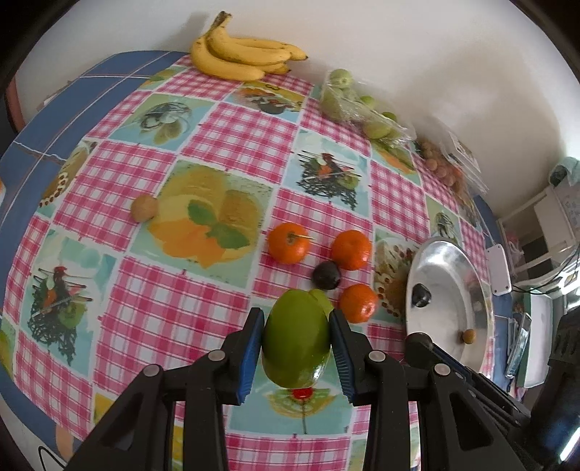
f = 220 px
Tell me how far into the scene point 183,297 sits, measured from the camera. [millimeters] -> 165 mm
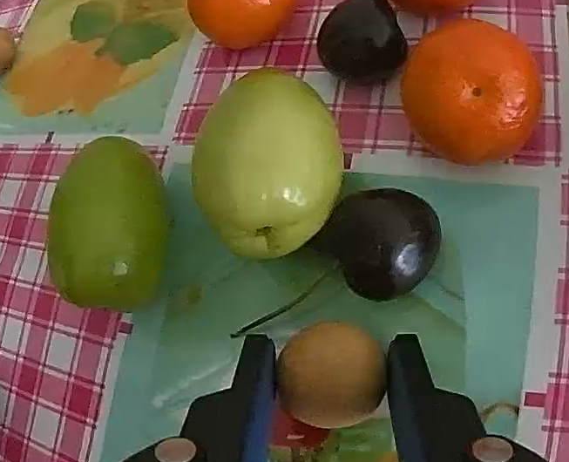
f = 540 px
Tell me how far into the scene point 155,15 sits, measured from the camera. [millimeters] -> 201 mm
